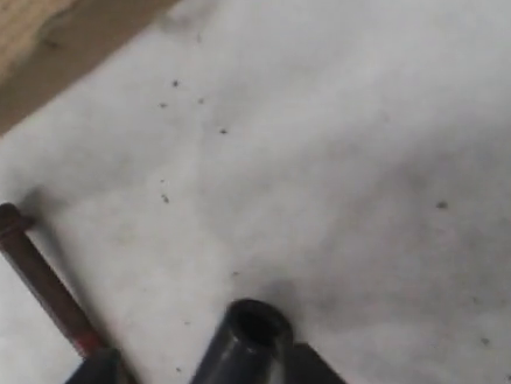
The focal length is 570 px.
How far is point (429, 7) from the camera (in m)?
0.104
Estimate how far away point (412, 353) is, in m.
0.127
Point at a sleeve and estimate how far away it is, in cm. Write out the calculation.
Position in the image: (233, 364)
Opposite edges: (205, 352), (265, 383)
Span in pixels = √((265 − 205)² + (383 − 352)²) = 68 px
True span ≈ 1.7 cm
Depth = focal length × true span / span in pixels = 570 × 1.7 / 68 = 14.2 cm
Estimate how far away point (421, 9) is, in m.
0.105
